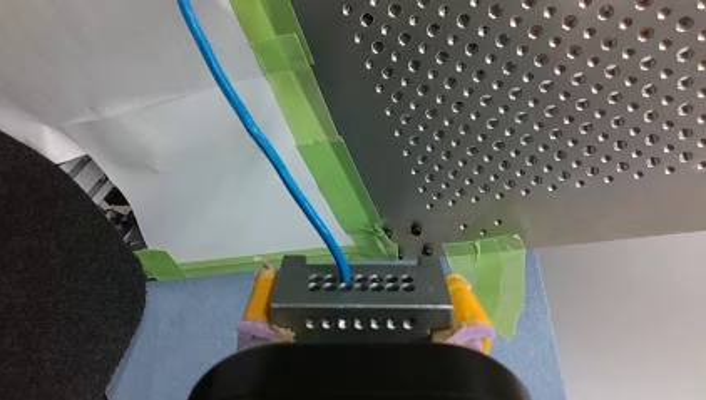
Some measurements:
Which is farther from the spot the photo was taken from, the point at <129, 250> or the point at <529, 230>?
1) the point at <529, 230>
2) the point at <129, 250>
2
Say the depth of the point at <27, 248>.
1) 496 millimetres
2) 728 millimetres
3) 1069 millimetres
1
What distance separates the point at <57, 156> from the camera?
1) 1638 millimetres
2) 946 millimetres
3) 547 millimetres
4) 316 millimetres
3
Compute the depth of the point at <661, 292> in camera coordinates.
1) 254 millimetres
2) 506 millimetres
2
Let me know the depth of the point at <479, 253>.
1) 971 millimetres
2) 469 millimetres
3) 2010 millimetres
2
